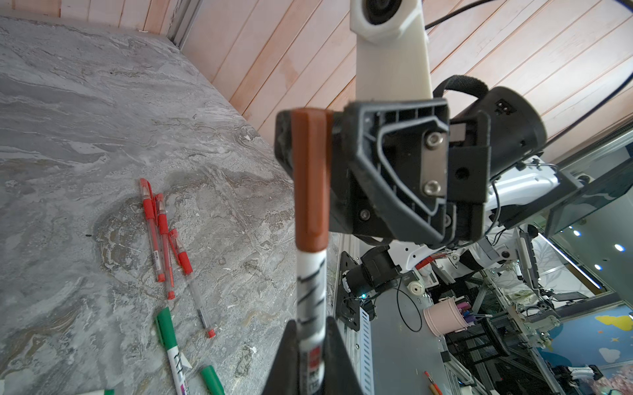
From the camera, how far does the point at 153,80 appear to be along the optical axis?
473 mm

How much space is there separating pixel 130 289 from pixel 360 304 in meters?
0.48

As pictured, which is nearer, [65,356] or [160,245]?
[65,356]

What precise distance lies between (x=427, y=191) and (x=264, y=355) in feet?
1.08

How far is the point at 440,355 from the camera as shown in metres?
0.73

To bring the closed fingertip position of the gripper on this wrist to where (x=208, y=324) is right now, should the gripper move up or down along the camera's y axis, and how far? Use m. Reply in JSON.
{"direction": "down", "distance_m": 0.098}

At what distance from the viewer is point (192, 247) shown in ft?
1.10

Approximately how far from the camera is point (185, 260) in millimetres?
307

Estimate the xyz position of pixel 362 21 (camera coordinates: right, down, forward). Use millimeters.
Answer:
(30, -96, 125)

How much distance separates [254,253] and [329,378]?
368mm

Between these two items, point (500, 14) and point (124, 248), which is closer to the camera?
point (124, 248)

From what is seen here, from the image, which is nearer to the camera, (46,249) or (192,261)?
(46,249)

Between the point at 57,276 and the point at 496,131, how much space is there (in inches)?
16.15

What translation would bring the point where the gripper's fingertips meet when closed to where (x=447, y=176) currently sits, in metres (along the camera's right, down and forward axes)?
(0.073, -0.064, 0.022)

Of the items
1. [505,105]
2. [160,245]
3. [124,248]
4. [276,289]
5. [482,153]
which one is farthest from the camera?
[276,289]

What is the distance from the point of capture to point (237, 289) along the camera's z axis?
13.79 inches

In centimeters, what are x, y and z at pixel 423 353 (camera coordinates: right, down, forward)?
(34.1, 41.7, 66.1)

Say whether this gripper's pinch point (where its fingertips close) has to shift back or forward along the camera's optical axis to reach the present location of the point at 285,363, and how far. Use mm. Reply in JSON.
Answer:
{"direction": "back", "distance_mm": 25}

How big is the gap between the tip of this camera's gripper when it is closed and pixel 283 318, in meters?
0.32

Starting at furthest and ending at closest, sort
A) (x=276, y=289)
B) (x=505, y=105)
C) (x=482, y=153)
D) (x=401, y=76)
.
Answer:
(x=276, y=289) → (x=505, y=105) → (x=401, y=76) → (x=482, y=153)

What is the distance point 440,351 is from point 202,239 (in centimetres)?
83.6

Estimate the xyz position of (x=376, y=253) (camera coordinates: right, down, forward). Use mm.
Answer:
(149, 104, 492)

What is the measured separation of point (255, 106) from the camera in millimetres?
722

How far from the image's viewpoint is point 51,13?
40.3 cm

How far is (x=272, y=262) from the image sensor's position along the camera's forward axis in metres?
0.43

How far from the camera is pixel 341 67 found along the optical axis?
0.64 meters

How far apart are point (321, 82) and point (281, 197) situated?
354 millimetres
